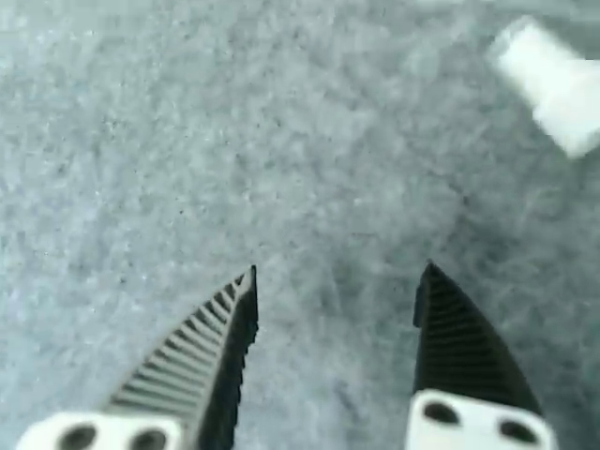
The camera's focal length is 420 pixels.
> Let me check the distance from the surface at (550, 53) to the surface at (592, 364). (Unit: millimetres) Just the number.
92
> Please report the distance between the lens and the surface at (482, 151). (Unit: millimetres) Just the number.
138
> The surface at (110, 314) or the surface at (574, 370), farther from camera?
surface at (110, 314)
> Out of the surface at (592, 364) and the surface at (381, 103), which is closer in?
surface at (592, 364)
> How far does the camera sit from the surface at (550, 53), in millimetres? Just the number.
125
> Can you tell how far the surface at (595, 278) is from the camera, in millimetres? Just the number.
126
